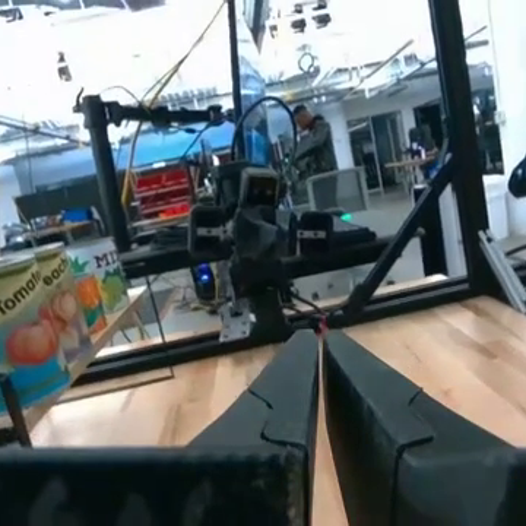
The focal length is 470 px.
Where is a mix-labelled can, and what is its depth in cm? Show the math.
Position in the image: (62, 290)
Edge pixels: (43, 245), (74, 358)
Size in pixels = sqrt((74 - 43)^2 + (358 - 245)^2) = 117 px
True size: about 9.9 cm
Distance = focal length * true size / size in pixels = 470 * 9.9 / 117 = 39.8 cm
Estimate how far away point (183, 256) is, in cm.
116.2
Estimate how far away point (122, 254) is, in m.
1.198
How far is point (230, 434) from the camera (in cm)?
6.1
